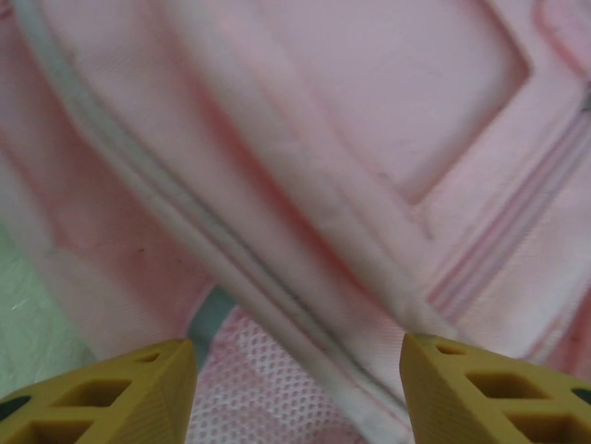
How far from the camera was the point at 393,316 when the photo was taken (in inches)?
4.01

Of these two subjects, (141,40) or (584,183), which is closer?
(141,40)

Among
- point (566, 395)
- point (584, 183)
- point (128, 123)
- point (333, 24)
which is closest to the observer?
point (566, 395)

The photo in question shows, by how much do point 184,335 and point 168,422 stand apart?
0.03m

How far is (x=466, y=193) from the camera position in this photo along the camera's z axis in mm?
110

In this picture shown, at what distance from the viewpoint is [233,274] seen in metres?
0.09

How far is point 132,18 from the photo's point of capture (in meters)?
0.08

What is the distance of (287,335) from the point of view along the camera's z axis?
9.9 centimetres

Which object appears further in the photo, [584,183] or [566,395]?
[584,183]

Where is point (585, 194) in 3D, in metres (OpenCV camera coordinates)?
(0.101, -0.009, 0.123)

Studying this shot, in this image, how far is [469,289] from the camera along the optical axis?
106 millimetres

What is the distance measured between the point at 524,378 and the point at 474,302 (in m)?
0.04

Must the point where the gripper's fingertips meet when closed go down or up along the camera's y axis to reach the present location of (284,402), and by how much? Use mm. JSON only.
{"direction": "down", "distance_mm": 27}

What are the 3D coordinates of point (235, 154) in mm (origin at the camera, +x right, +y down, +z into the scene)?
(-14, -16, 89)

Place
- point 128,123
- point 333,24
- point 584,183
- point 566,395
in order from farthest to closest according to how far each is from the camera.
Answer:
point 584,183 → point 333,24 → point 128,123 → point 566,395

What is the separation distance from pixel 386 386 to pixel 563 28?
0.14m

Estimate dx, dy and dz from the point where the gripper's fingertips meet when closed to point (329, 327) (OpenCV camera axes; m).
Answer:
(0.009, -0.005, 0.005)

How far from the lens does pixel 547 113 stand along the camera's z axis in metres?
0.12

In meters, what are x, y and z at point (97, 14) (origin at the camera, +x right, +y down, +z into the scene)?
(-0.044, -0.046, 0.081)

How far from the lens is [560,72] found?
0.415 feet

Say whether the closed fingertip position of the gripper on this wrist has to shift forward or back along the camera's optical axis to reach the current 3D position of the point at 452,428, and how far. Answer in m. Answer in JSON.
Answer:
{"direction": "back", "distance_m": 0.027}

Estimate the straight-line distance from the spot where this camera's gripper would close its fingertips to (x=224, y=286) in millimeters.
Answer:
25

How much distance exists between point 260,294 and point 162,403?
33mm

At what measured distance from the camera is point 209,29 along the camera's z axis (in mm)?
81

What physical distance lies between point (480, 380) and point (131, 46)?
10.5 centimetres
